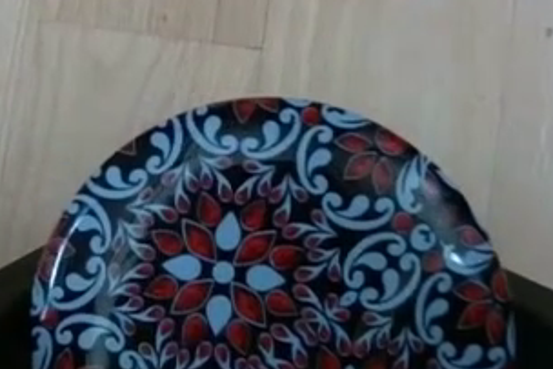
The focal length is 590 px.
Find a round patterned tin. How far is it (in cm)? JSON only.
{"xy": [273, 324], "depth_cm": 7.2}
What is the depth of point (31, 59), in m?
0.12
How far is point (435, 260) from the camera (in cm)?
7.1
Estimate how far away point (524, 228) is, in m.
0.11
